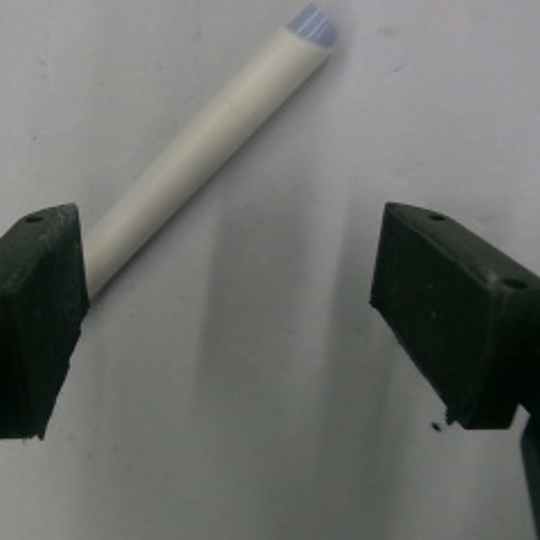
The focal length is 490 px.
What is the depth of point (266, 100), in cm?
10.9
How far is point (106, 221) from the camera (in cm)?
12.7
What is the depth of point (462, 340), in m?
0.08
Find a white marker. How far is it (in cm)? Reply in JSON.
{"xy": [295, 50], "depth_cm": 10.6}
